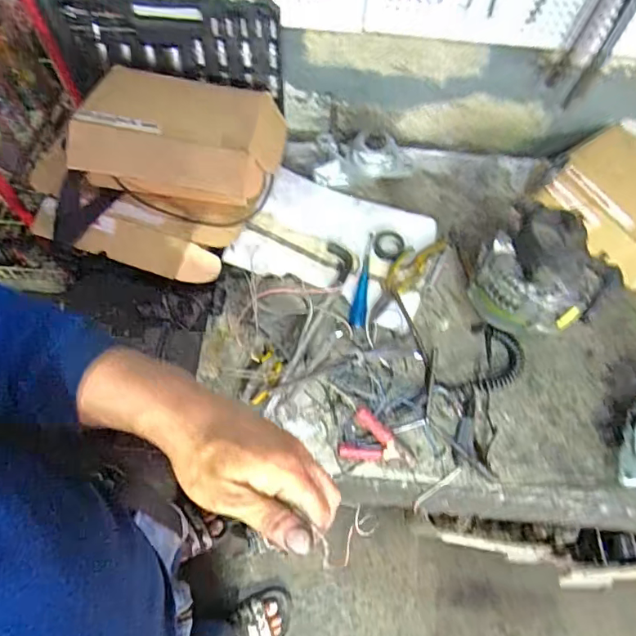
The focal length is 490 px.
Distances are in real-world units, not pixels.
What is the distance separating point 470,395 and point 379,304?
0.22 metres

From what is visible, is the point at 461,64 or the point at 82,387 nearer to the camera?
the point at 82,387

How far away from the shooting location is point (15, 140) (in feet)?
2.98

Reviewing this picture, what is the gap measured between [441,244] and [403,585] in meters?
0.81

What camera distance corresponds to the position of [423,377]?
0.85 meters

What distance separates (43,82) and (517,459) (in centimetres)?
108.6

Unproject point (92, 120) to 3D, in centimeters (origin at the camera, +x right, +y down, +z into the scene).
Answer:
(-33.5, -29.4, 73.3)

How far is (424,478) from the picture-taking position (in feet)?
2.52

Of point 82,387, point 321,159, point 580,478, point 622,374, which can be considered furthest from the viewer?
point 321,159

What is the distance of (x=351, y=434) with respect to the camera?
79.0cm

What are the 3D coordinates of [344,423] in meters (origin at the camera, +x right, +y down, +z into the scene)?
(0.043, 0.171, 0.796)

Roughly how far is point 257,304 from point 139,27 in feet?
1.70

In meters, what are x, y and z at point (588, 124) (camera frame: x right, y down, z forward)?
(0.558, -0.398, 1.015)

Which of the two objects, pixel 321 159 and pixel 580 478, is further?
pixel 321 159

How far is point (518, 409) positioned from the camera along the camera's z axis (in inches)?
32.08

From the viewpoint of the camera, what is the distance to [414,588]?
3.841 ft

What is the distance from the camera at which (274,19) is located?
82.3 cm

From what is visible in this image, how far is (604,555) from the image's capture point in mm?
824

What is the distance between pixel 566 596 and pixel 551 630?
8.5 centimetres

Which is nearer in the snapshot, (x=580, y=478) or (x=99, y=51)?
(x=580, y=478)

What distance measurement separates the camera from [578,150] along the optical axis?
3.270 feet

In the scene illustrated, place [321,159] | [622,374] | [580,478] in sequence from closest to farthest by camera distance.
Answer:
[580,478]
[622,374]
[321,159]

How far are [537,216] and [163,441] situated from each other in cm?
57.9
